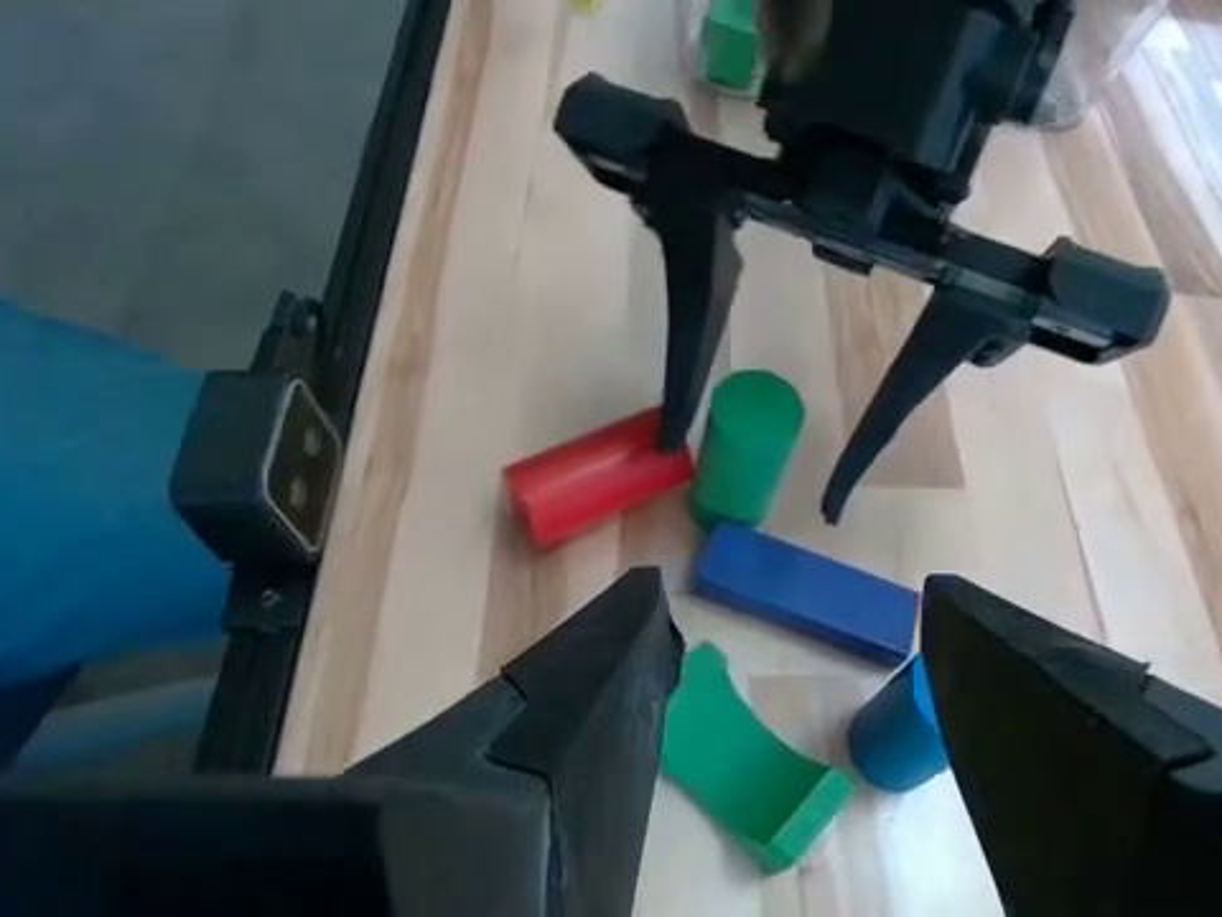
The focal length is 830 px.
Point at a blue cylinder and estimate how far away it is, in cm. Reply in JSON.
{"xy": [894, 739], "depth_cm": 23.3}
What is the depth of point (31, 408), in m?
0.51
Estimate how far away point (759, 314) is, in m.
0.35
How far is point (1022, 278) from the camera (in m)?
0.23
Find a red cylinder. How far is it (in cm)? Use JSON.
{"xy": [594, 475], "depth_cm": 27.3}
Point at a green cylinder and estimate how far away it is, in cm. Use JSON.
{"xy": [757, 411], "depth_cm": 25.6}
